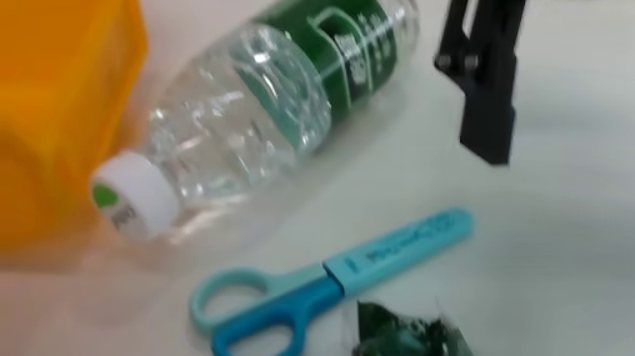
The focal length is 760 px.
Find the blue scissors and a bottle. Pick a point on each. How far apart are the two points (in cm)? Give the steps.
Blue scissors: at (304, 294), depth: about 29.2 cm
Bottle: at (259, 100), depth: about 31.4 cm
Gap in the image plane: about 8.2 cm
Depth gap = 31.4 - 29.2 = 2.2 cm
Straight-line distance = sqrt(gap in the image plane^2 + depth gap^2) = sqrt(8.2^2 + 2.2^2) = 8.5 cm
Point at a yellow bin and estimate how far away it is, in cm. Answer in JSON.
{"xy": [76, 56], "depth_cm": 30.1}
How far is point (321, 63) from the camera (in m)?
0.329
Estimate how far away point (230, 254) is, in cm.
31.7
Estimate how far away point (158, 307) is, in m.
0.298
